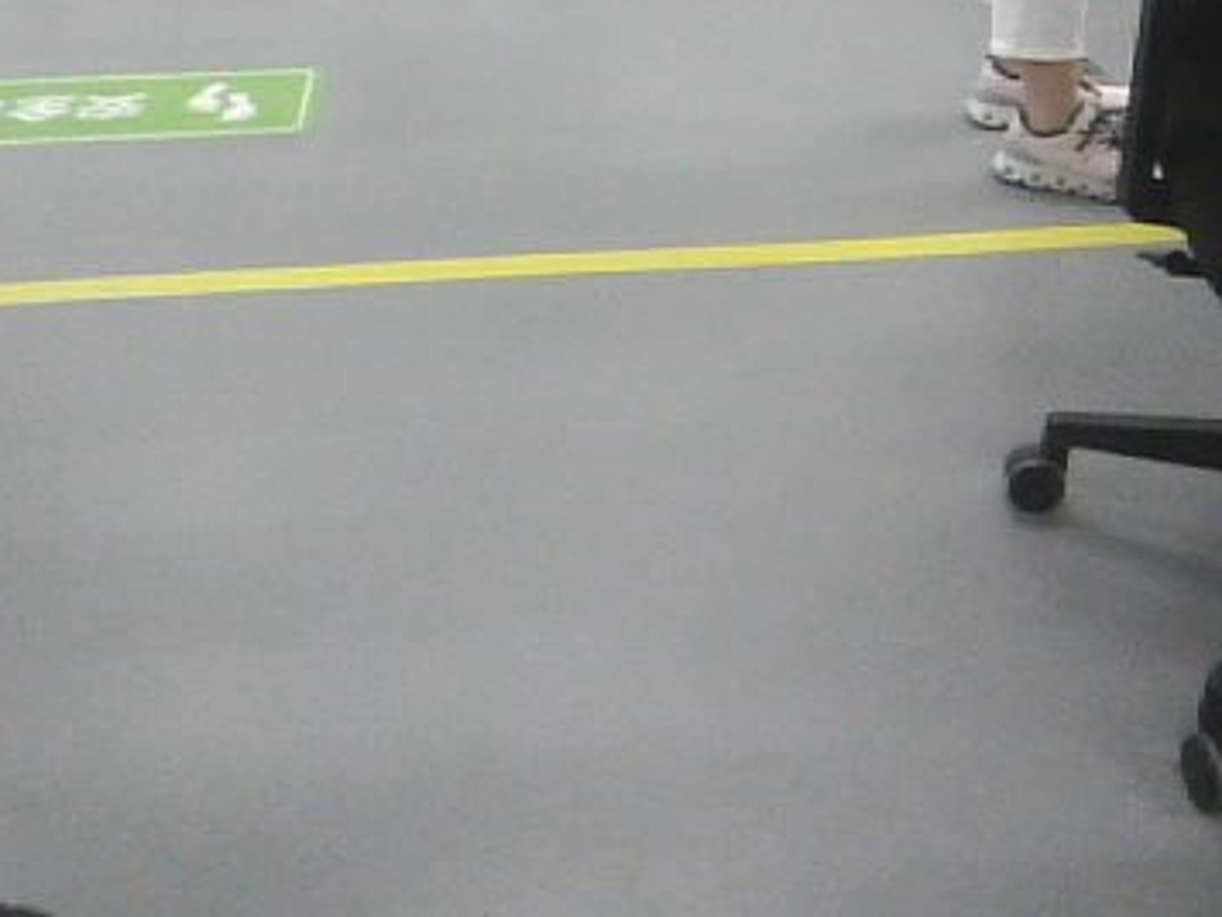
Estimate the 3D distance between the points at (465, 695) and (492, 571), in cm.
16.8
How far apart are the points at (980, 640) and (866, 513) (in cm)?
19.1
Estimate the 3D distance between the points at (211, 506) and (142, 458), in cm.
13.8
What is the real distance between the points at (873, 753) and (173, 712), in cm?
57.4
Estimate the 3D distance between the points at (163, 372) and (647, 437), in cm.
56.4
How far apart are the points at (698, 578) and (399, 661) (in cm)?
28.2
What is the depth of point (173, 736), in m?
1.36
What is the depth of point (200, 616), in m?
1.52
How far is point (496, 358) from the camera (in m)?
1.90
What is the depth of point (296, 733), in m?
1.38
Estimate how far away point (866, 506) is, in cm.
162.9
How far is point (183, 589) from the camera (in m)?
1.55
